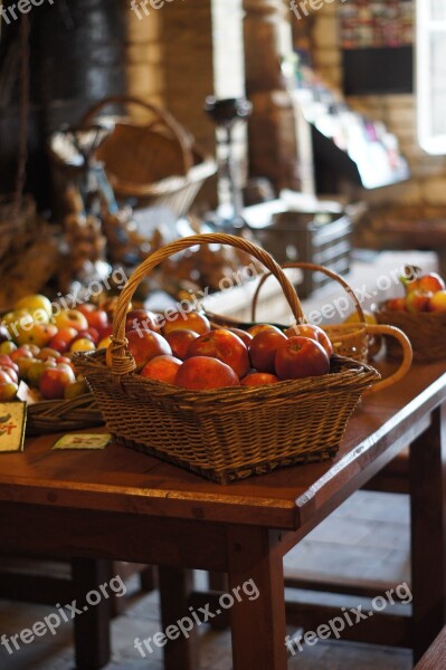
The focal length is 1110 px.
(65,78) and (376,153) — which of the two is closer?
(65,78)

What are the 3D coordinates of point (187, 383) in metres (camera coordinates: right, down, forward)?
(-0.06, 0.08, 1.90)

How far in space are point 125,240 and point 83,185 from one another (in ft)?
1.31

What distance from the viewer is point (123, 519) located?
76.0 inches

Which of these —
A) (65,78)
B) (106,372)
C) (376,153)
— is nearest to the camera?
(106,372)

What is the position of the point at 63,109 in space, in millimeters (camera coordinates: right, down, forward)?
(-816, -1149, 5672)

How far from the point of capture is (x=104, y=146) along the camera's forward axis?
231 inches

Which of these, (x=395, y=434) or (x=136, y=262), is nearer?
(x=395, y=434)

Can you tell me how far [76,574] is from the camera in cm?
306

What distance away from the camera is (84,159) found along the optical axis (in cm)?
480

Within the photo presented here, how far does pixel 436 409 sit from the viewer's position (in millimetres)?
2697

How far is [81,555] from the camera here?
1.99m

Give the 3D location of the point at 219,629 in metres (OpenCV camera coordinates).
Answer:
(-0.01, 0.90, 3.38)

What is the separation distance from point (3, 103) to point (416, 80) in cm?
420

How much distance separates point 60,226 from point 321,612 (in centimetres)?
269

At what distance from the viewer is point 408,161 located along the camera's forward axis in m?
8.66

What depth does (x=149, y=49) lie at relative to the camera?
21.2 feet

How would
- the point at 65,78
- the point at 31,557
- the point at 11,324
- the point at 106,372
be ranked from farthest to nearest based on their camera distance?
the point at 65,78, the point at 31,557, the point at 11,324, the point at 106,372

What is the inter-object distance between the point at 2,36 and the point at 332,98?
11.6ft

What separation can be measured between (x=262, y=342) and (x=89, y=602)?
52.6 inches

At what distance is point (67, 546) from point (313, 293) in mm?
3119

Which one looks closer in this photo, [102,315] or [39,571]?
[102,315]

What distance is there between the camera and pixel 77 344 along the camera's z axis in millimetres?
2482
